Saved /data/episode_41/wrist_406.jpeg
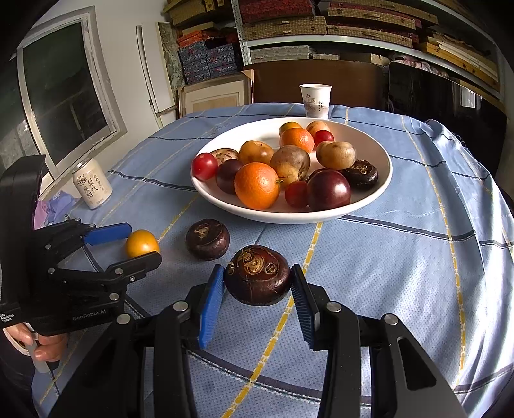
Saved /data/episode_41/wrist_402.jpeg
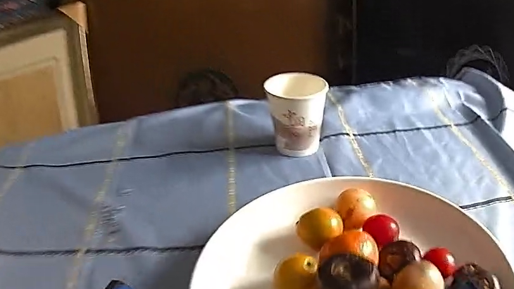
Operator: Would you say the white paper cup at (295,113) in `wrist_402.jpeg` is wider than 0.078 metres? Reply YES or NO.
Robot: NO
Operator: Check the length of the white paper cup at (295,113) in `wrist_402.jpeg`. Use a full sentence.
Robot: Along its longest axis, the white paper cup at (295,113) in `wrist_402.jpeg` measures 0.10 metres.
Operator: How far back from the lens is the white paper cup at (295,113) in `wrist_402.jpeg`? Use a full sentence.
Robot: The distance between the camera and the white paper cup at (295,113) in `wrist_402.jpeg` comes out to 0.43 metres.
